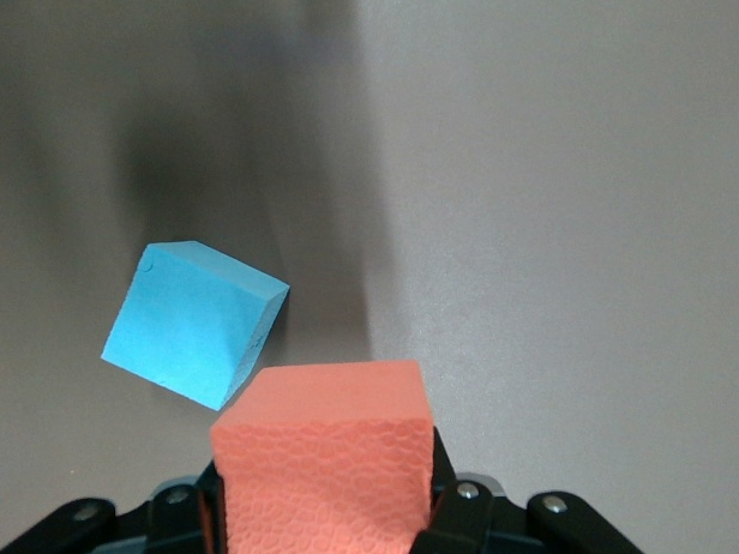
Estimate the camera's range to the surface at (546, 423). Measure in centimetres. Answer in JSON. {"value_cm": 27.6}
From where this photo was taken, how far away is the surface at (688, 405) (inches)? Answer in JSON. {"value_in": 10.9}
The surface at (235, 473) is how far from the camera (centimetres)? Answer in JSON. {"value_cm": 12.0}
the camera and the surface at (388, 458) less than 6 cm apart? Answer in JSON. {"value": false}
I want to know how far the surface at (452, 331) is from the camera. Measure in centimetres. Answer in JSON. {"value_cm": 27.0}
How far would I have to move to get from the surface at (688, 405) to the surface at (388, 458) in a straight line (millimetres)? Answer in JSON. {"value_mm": 246}
